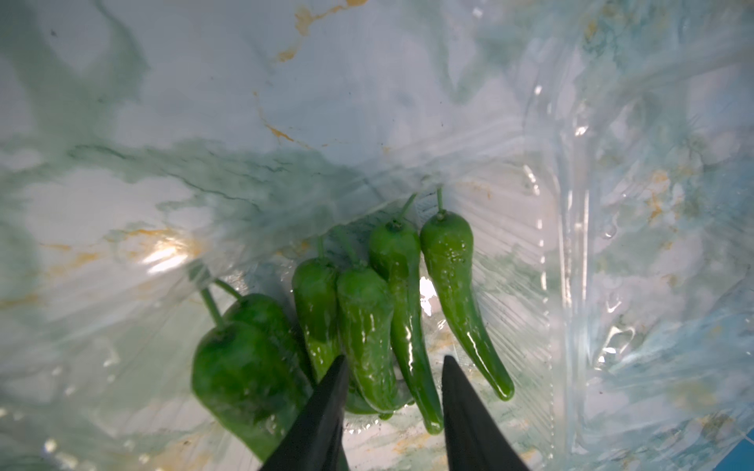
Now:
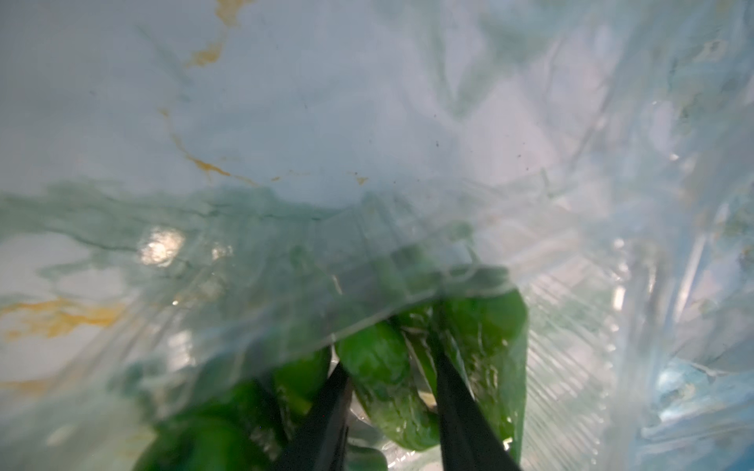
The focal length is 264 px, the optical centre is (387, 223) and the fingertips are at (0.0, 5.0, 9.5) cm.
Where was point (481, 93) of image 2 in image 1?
[475, 86]
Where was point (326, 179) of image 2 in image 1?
[360, 147]
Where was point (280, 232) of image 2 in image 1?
[325, 187]
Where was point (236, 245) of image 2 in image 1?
[292, 195]
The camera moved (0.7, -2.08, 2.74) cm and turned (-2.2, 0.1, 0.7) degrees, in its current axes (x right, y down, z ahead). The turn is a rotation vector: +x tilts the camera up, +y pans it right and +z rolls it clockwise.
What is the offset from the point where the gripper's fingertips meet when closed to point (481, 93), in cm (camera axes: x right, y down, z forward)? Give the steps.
Same point in image 1: (475, 86)
Lens distortion: small, but non-square pixels can throw off triangulation
Estimated depth ≈ 8.3 cm
Right of the camera ≈ 2.9 cm
Down from the camera ≈ -3.8 cm
From the fingertips = (right, down, depth) - fingertips = (2.9, -3.8, 8.3) - (0.0, 5.0, 9.5) = (2.9, -8.8, -1.2) cm
If I closed now, would that point be between the fingertips? no
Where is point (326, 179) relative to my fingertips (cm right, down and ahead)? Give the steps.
Same point in image 1: (360, 147)
Lens distortion: small, but non-square pixels can throw off triangulation
Estimated depth ≈ 8.0 cm
Right of the camera = (x - centre x) × depth / focal length = (326 - 387) × 8.0 / 264 = -1.8 cm
Down from the camera = (y - centre y) × depth / focal length = (179 - 223) × 8.0 / 264 = -1.3 cm
From the fingertips = (right, down, depth) - fingertips = (-1.8, -1.3, 8.0) - (0.0, 5.0, 9.5) = (-1.8, -6.3, -1.5) cm
If I closed now, would that point be between the fingertips? no
